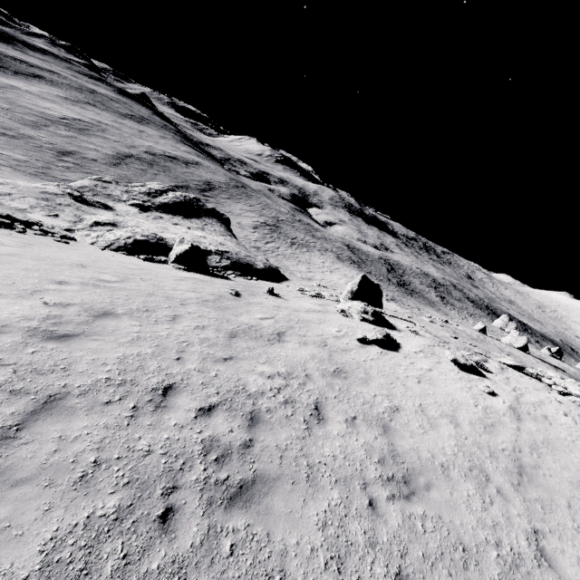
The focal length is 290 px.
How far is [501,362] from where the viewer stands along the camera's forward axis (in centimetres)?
1673

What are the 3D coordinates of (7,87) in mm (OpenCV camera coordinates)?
(-70513, -50593, 72438)

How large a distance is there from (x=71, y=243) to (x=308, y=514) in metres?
19.7

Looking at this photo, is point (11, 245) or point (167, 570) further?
point (11, 245)

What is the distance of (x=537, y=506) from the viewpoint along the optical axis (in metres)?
7.61

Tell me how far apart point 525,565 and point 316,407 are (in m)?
5.34

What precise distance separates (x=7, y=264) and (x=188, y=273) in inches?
353

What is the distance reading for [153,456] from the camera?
529 centimetres

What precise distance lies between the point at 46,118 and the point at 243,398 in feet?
279

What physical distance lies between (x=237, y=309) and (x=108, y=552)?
9.83m

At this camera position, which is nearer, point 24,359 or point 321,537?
point 321,537

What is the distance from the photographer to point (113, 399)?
6.10 m

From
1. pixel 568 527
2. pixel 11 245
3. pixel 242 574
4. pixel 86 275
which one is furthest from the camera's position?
pixel 11 245

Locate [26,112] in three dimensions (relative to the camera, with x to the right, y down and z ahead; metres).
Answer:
(-54.27, -36.52, 59.78)

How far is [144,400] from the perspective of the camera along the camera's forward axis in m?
6.38

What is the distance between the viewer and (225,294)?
15133 millimetres

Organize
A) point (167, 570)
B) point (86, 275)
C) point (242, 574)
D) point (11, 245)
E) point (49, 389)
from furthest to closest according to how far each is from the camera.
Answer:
1. point (11, 245)
2. point (86, 275)
3. point (49, 389)
4. point (242, 574)
5. point (167, 570)

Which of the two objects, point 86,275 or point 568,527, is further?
point 86,275

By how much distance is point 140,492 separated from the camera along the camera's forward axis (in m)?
4.68

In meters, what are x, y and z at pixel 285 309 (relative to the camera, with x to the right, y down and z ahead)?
(-0.22, 1.05, 15.61)

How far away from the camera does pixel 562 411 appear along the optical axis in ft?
39.9

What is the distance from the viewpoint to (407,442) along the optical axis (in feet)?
27.4

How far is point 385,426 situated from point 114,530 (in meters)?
7.06
